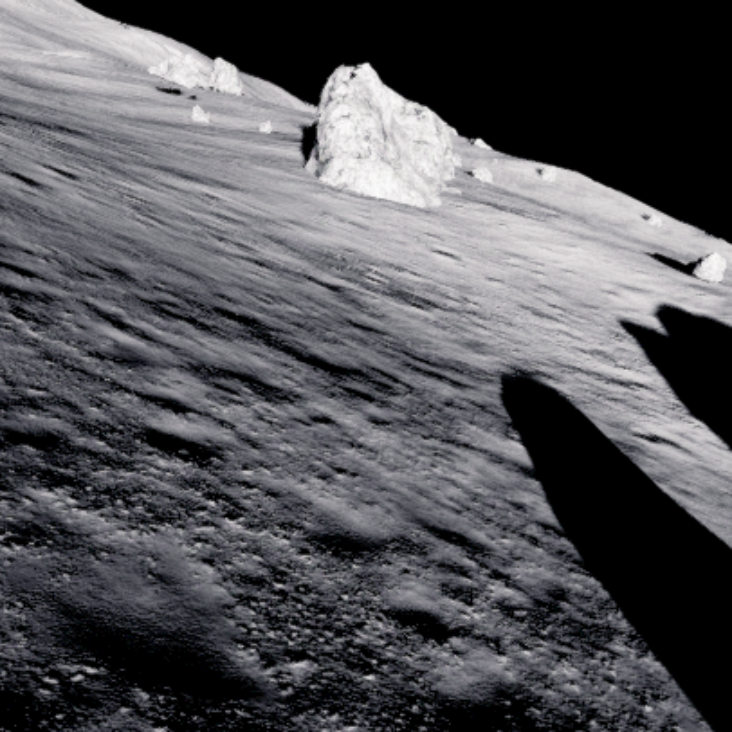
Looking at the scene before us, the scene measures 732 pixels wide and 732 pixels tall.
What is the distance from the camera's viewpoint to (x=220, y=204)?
74.3ft

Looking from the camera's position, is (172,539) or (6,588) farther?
(172,539)

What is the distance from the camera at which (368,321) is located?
52.4ft

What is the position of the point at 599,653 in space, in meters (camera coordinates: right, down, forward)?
(2.45, 3.02, 5.77)

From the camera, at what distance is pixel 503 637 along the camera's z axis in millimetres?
5436

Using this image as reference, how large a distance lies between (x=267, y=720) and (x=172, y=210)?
17.8 meters

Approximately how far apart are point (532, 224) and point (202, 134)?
28481 millimetres

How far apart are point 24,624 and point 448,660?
10.6 ft

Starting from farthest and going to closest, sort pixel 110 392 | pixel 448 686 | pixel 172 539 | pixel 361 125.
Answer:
pixel 361 125, pixel 110 392, pixel 172 539, pixel 448 686

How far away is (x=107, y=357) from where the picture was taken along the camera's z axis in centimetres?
777

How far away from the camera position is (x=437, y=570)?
20.1 ft

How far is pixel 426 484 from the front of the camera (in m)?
8.19

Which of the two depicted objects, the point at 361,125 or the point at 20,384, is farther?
the point at 361,125

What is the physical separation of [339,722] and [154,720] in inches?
47.9

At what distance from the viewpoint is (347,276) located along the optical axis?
19.6 m

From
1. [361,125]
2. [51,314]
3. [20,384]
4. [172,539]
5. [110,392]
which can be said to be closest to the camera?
[172,539]

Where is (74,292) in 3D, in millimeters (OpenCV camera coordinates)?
(-4610, -1133, 9457)

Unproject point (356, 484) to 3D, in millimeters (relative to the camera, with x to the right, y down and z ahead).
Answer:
(-117, 1518, 7280)

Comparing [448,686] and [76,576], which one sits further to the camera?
[448,686]

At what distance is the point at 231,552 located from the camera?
5012 millimetres

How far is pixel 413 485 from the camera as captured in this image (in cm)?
795

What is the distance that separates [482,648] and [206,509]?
9.51ft

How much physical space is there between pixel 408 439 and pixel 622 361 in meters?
16.4
